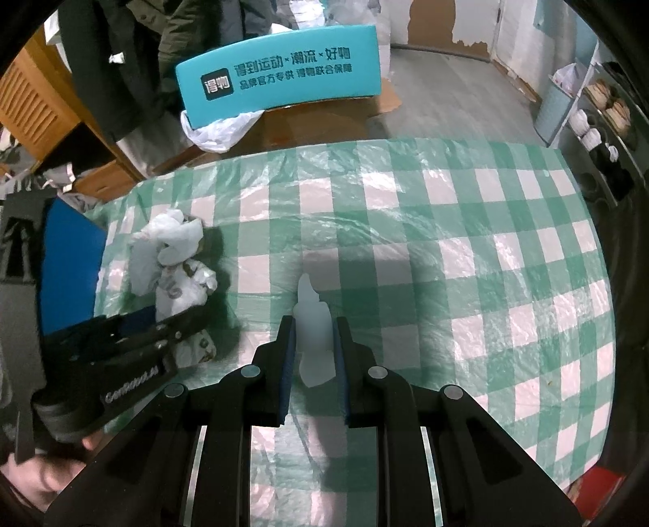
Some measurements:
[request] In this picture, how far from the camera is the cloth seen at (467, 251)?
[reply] Looks like 19.1 cm.
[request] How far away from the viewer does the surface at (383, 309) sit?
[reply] 19.2 cm or so.
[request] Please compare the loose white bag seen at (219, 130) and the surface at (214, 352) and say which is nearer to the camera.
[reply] The surface at (214, 352) is closer.
